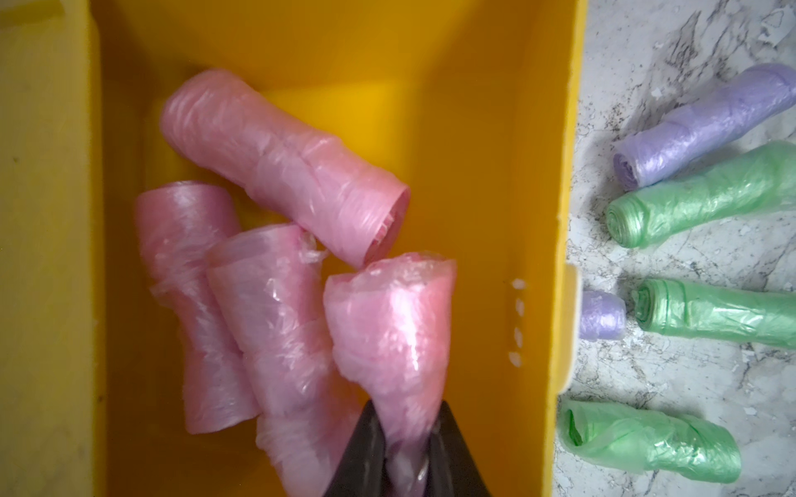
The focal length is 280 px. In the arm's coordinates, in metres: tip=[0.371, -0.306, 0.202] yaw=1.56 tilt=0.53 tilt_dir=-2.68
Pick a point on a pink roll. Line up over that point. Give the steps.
Pink roll: at (294, 166)
Spot straight below the gripper: (402, 411)
Error right in the image ~ -0.042 m
Error up in the image ~ 0.082 m
Image right, in the arm's axes = (cos(yaw), sin(yaw)) = (cos(1.56), sin(1.56)) = (0.011, 1.000)
Image up, in the arm's axes = (-sin(yaw), cos(yaw)) = (-1.000, 0.011)
Move = error right * image right + error up * image up = -0.042 * (0.011, 1.000) + 0.082 * (-1.000, 0.011) = (-0.082, -0.041) m
New position = tip + move = (0.371, -0.306) + (-0.082, -0.041) = (0.289, -0.347) m
Length of the move = sqrt((-0.082)**2 + (-0.041)**2) = 0.092 m
Already lined up (within 0.02 m)? 0.092 >= 0.02, so no
